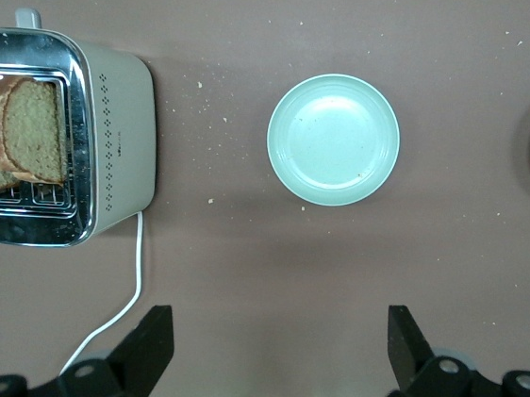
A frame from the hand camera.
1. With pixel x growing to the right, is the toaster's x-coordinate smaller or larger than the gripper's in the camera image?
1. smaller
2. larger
1
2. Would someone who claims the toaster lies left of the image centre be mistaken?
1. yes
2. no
2
